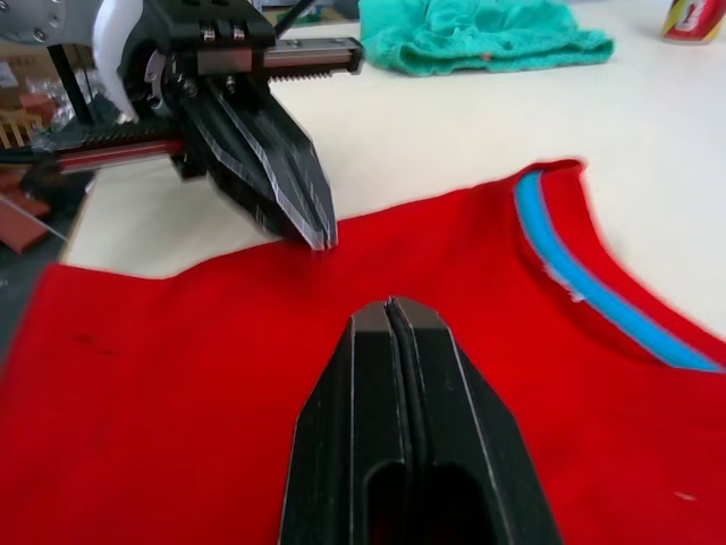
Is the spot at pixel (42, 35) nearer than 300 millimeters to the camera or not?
Yes.

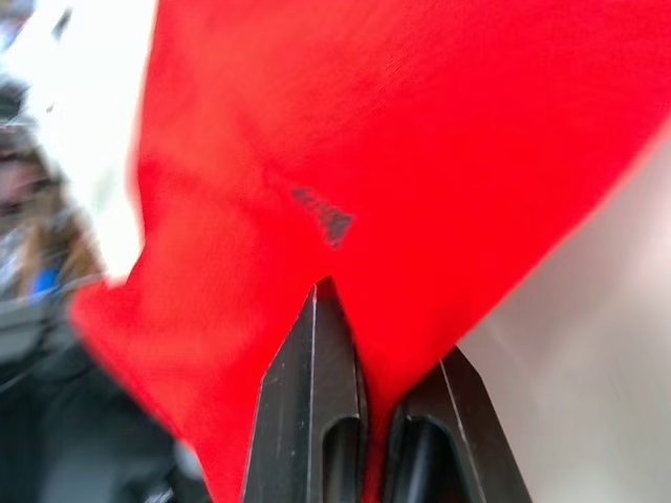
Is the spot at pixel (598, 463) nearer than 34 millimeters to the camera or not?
No.

